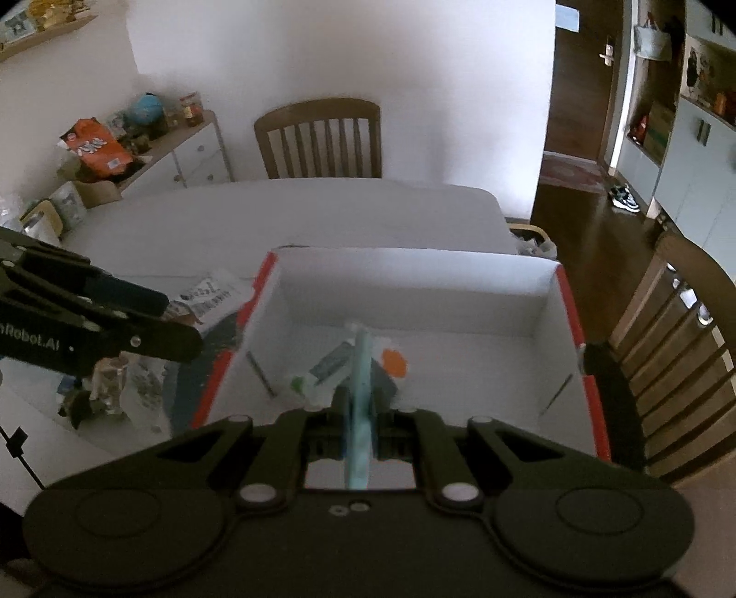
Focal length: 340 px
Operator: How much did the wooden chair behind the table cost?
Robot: Can't tell from the photo
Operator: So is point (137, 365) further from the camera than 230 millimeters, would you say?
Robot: no
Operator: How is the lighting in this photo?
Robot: Rather dim and uneven
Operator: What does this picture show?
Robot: A dark robot gripper holds a thin pale green object over an open white box with red edges, in a room with a table, wooden chairs and cabinets.
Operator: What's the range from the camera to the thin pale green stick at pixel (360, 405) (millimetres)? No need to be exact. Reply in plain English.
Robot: The thin pale green stick at pixel (360, 405) sits about 121 millimeters away.
